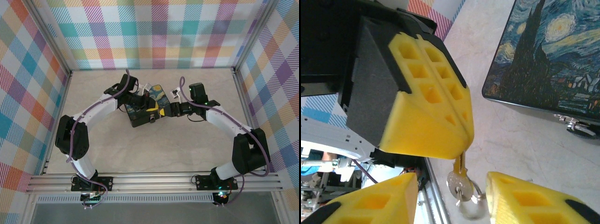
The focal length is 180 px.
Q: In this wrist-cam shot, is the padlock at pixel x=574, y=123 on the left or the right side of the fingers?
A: Right
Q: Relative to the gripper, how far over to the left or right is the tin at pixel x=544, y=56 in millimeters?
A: Right: 102 millimeters
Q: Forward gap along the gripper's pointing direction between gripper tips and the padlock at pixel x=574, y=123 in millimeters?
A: Around 83 millimeters
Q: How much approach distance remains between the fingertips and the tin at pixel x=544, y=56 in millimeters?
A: Around 137 millimeters
